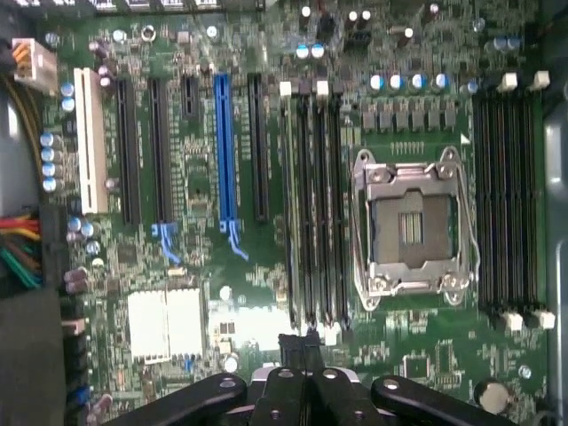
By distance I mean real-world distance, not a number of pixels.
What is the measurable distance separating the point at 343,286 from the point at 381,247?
0.034 m

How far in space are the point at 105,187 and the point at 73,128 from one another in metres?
0.042

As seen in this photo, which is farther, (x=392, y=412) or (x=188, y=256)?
(x=188, y=256)

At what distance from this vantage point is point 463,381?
229 mm

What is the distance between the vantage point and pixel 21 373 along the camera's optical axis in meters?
0.167

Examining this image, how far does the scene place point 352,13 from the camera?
21.0 cm

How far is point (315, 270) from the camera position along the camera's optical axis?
0.731 feet

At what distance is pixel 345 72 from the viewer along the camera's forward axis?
8.71 inches

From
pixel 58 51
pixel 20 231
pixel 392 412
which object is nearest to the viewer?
pixel 392 412

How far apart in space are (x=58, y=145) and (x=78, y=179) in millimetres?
24

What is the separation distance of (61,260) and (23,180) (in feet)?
0.173

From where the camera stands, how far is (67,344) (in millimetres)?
212

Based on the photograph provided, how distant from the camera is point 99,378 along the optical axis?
22.4 cm

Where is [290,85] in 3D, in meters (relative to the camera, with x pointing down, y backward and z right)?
(-0.081, -0.216, 0.005)

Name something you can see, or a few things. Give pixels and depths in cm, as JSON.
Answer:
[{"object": "ram", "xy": [291, 204], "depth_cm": 22.2}]

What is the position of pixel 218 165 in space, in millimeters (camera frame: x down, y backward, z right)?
(-32, -217, -40)

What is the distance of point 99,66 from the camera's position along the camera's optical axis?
218 millimetres

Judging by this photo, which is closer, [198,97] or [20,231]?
[20,231]
